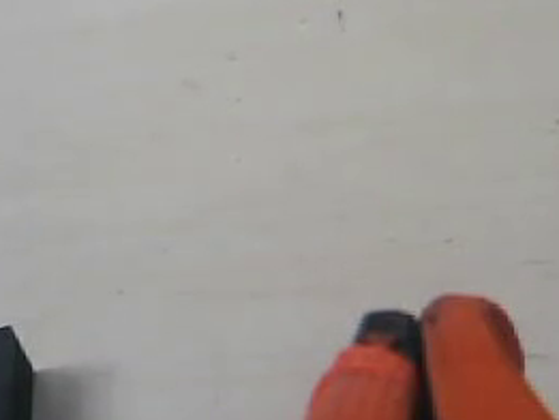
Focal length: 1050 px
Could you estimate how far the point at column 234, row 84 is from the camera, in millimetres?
496 millimetres
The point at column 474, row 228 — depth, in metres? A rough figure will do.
0.39 metres
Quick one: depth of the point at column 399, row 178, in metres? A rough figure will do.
0.42 metres
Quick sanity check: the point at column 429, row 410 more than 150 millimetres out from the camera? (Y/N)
N
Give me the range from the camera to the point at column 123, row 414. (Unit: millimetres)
361 millimetres
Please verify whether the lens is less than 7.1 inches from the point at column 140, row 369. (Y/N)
N
